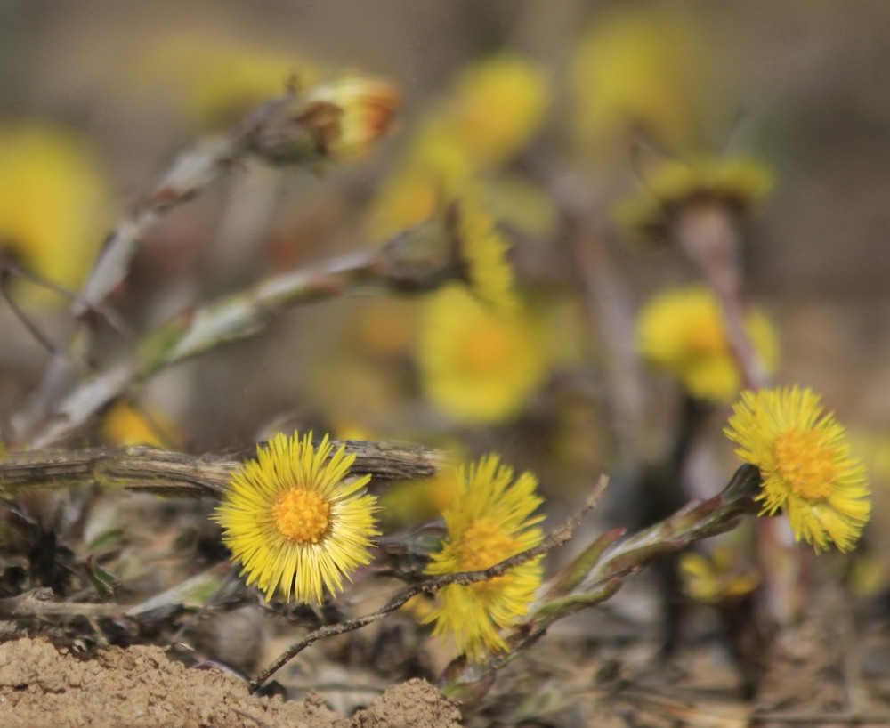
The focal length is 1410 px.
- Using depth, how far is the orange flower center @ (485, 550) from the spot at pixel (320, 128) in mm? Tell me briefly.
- Around 93 millimetres, point to point.
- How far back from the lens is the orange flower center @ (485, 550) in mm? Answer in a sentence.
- Its depth is about 207 millimetres.
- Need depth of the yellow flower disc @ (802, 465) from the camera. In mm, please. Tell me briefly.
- Depth: 205 millimetres.
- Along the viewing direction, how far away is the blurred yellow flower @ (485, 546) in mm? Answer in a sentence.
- It's 207 millimetres away.
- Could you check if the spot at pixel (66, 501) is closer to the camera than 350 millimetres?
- yes
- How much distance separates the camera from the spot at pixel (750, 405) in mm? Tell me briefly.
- Roughly 210 millimetres from the viewpoint.
